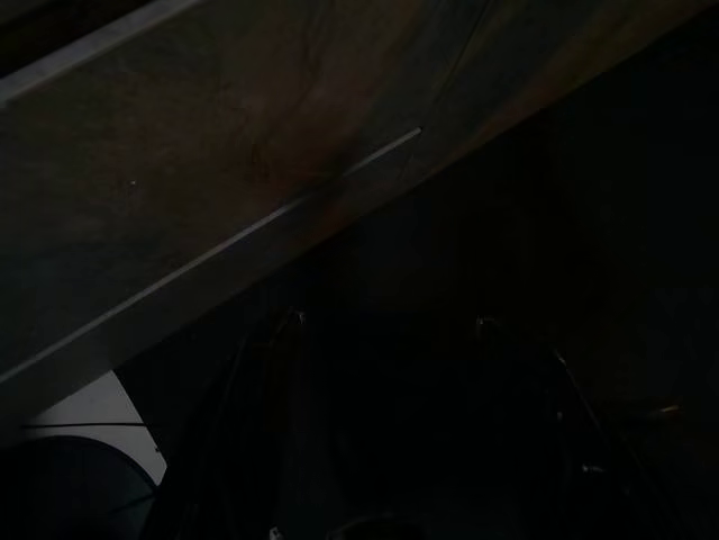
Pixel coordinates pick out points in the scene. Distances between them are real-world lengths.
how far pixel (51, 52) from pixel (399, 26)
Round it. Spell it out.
fifteen centimetres
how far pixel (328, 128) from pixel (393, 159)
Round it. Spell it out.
eighteen centimetres
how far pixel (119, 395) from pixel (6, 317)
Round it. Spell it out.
forty-nine centimetres
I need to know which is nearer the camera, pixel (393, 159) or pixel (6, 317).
pixel (6, 317)
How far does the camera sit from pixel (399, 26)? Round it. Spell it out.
twenty-one centimetres
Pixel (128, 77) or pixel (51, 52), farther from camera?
pixel (128, 77)
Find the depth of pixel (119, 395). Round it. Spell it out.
sixty-eight centimetres
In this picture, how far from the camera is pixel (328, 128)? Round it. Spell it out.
twenty-seven centimetres
